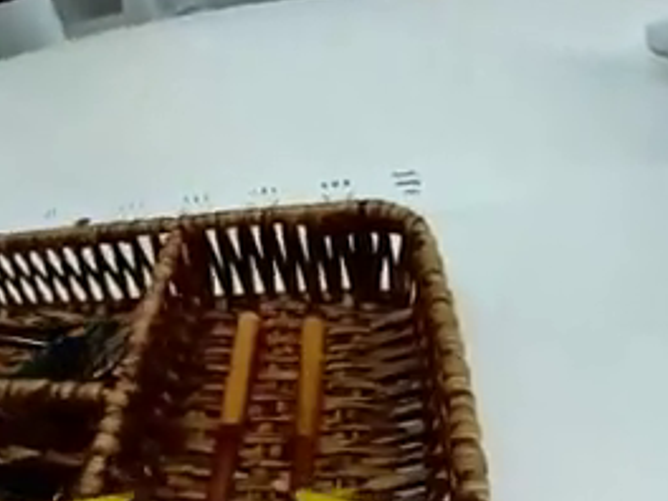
The camera depth at pixel (226, 421) is 176 mm.
The camera depth at the brown woven wicker basket at pixel (454, 428) is 125 mm.
The camera depth at pixel (385, 213) is 200 mm.
The camera depth at pixel (102, 185) is 350 mm.
The camera depth at pixel (426, 287) is 168 mm.
The camera depth at pixel (482, 416) is 187 mm.
